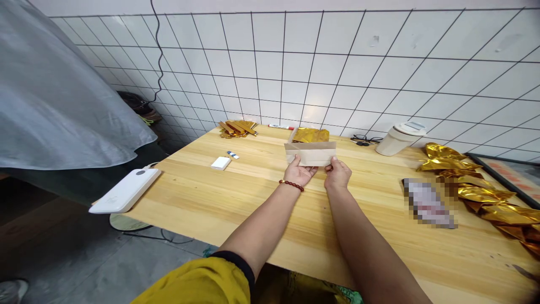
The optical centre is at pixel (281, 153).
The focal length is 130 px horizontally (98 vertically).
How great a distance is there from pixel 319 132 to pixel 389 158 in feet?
1.03

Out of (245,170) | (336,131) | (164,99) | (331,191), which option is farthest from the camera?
(164,99)

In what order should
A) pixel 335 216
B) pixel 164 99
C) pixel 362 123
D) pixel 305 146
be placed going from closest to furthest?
pixel 335 216, pixel 305 146, pixel 362 123, pixel 164 99

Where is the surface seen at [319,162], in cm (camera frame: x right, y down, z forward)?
(11.5, 3.6, 40.0)

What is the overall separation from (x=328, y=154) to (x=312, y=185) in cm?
13.0

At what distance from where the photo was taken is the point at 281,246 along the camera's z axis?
272 mm

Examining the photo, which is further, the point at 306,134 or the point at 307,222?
the point at 306,134

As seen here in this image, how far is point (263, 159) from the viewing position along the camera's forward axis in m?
0.47

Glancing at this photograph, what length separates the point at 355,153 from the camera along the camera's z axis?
1.725 ft

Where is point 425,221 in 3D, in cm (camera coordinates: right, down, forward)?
(35.8, 22.5, 33.0)

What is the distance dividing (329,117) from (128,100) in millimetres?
1118

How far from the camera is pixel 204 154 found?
1.583ft

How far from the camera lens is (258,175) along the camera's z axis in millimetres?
414

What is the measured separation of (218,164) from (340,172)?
0.37 m

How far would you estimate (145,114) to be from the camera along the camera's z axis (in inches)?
31.75

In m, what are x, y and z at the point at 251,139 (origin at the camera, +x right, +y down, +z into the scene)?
(-0.130, -0.083, 0.586)

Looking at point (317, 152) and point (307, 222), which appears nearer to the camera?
point (307, 222)

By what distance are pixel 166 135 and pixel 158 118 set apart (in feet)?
0.88

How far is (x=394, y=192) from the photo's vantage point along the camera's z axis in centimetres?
39.8

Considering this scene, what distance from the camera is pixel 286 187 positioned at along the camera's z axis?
0.33m

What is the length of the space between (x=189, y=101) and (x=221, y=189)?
68.6 centimetres

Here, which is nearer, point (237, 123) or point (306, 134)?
point (306, 134)

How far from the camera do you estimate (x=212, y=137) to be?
578 millimetres
